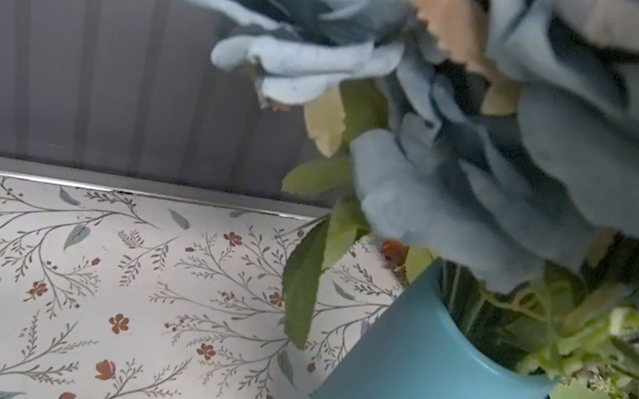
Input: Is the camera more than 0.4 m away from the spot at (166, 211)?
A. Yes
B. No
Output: A
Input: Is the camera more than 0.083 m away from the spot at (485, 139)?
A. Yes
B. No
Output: A
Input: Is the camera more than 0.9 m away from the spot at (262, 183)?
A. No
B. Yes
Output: A
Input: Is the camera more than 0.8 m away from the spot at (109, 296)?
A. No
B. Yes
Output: A
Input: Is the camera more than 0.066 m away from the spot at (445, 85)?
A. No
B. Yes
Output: B
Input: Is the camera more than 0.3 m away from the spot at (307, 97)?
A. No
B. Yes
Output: A
